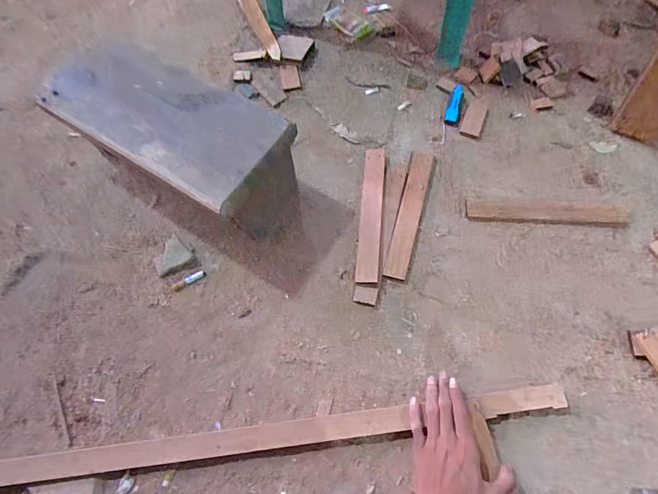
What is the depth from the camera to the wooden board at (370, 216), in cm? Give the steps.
Edge pixels: (377, 148), (366, 284)
Real size across the line of sight ≈ 22.9 cm
Size in the image = √((377 − 366)² + (284 − 148)²) = 136 px
Focal length ≈ 380 px
Depth = focal length × real size ÷ size in the image = 380 × 22.9 ÷ 136 = 64.0 cm
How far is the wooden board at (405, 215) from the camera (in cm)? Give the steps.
Edge pixels: (425, 152), (393, 279)
Real size across the line of sight ≈ 22.3 cm
Size in the image = √((425 − 393)² + (279 − 152)²) = 131 px
Depth = focal length × real size ÷ size in the image = 380 × 22.3 ÷ 131 = 64.7 cm
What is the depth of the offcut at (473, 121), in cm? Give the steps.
Edge pixels: (480, 99), (468, 137)
Real size across the line of sight ≈ 7.5 cm
Size in the image = √((480 − 468)² + (137 − 99)²) = 40 px
Depth = focal length × real size ÷ size in the image = 380 × 7.5 ÷ 40 = 71.2 cm
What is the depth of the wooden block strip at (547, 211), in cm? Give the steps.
Edge pixels: (465, 207), (629, 215)
Real size across the line of sight ≈ 27.6 cm
Size in the image = √((629 − 465)² + (215 − 207)²) = 164 px
Depth = focal length × real size ÷ size in the image = 380 × 27.6 ÷ 164 = 64.0 cm
